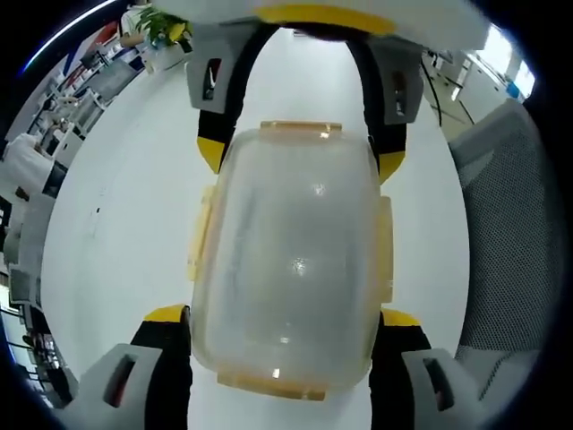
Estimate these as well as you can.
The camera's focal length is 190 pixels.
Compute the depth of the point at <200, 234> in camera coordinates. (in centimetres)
Seen from the camera, the point at <200, 234> lies at a depth of 11.0 centimetres.
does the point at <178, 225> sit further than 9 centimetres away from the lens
Yes
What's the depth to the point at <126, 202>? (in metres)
From the viewpoint of this photo, the point at <126, 202> is 0.221 metres away.
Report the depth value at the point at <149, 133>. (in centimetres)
In camera coordinates, the point at <149, 133> has a depth of 27.2 centimetres.
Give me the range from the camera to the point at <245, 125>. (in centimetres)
The depth of the point at <245, 125> is 23.3 centimetres.
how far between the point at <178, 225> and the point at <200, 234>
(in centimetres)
The actual distance between the point at <178, 225> and the point at <200, 234> is close to 10.9 centimetres.
